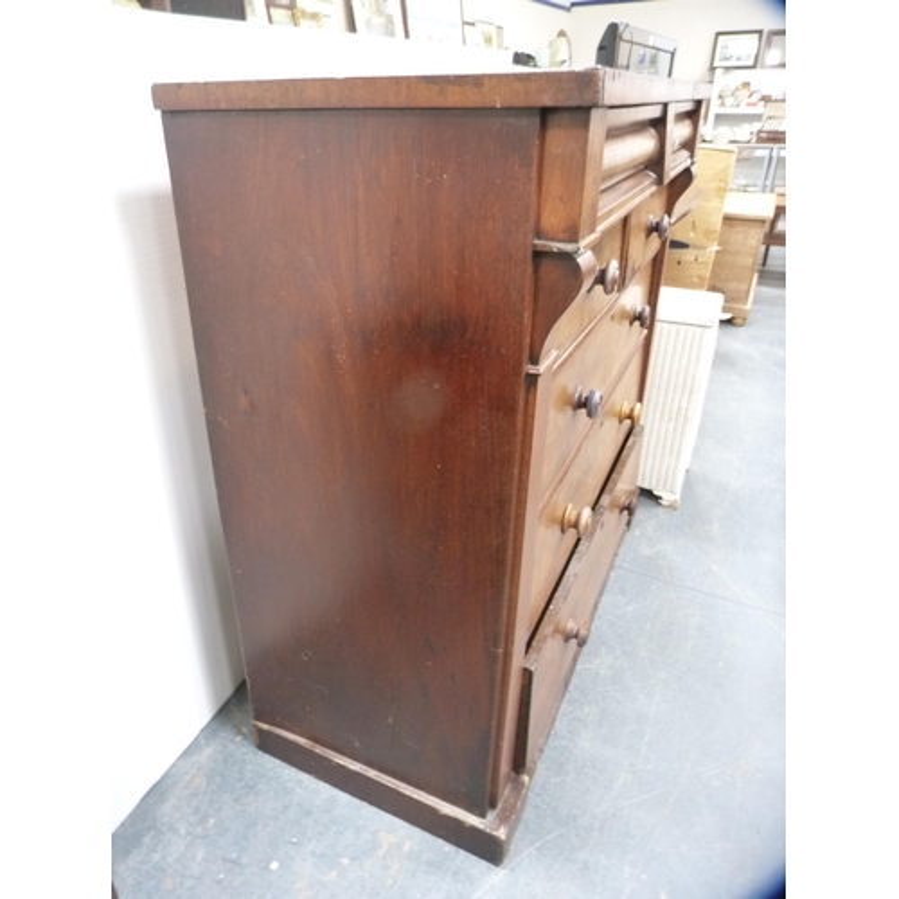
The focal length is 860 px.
Length of the chest of drawers at x=423, y=403 (longest side)? Roughly is fine. Reply in plain English.

The physical length of the chest of drawers at x=423, y=403 comes to roughly 4 feet.

